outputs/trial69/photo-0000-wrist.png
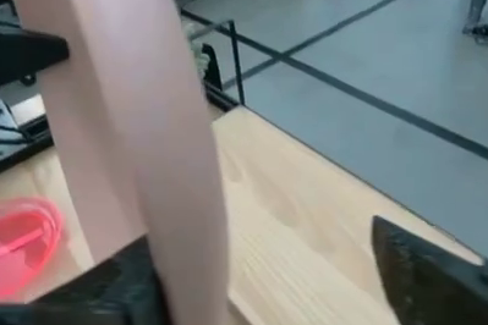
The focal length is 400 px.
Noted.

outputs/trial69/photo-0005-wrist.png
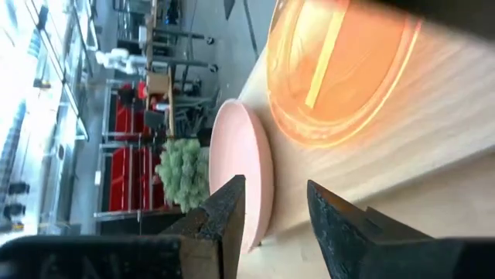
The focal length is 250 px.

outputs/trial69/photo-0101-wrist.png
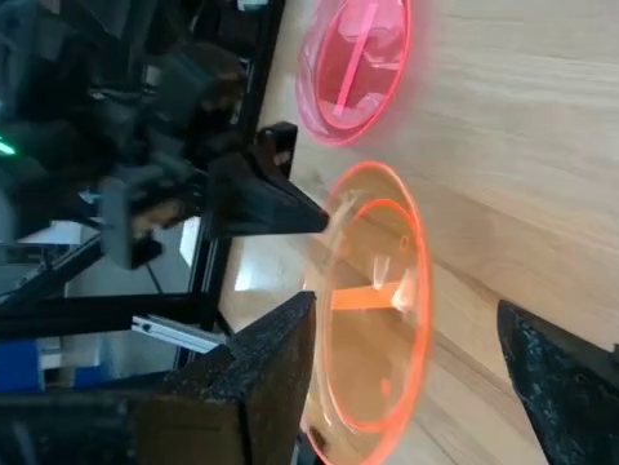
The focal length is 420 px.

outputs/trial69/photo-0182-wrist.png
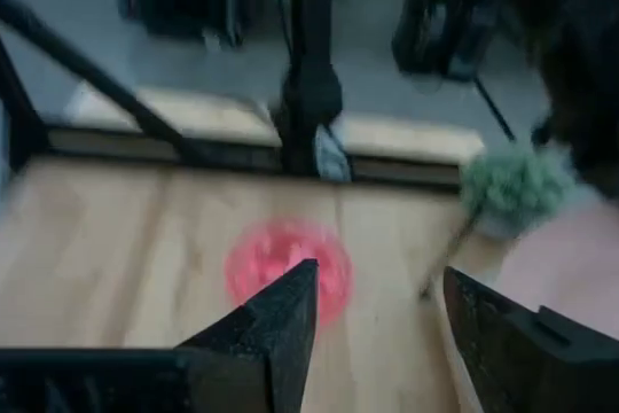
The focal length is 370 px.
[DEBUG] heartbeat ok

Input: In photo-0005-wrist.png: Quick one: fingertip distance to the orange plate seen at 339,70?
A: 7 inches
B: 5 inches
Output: B: 5 inches
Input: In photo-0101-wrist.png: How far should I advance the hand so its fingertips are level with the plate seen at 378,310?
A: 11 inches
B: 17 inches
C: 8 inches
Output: C: 8 inches
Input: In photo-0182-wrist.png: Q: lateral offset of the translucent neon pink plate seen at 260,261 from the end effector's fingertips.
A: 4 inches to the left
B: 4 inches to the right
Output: A: 4 inches to the left
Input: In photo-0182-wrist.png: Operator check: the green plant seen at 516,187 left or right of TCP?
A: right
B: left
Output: A: right
